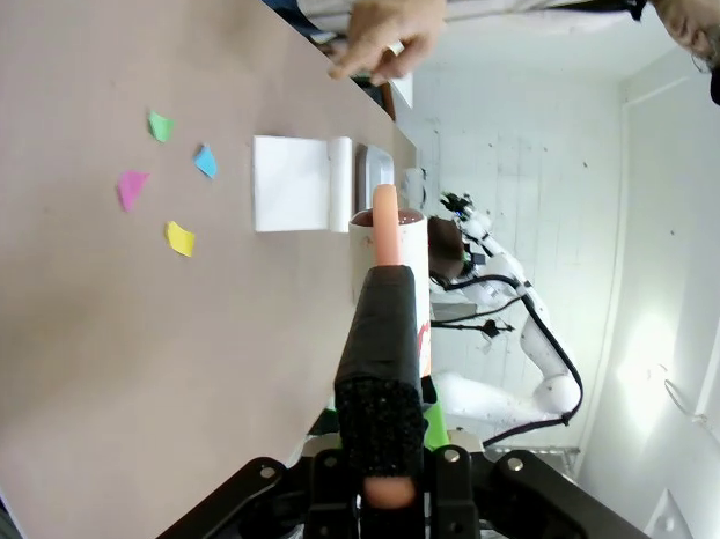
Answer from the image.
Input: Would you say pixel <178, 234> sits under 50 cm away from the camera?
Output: yes
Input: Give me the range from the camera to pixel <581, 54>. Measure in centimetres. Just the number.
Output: 300.6
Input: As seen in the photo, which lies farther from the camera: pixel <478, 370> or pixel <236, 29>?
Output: pixel <478, 370>
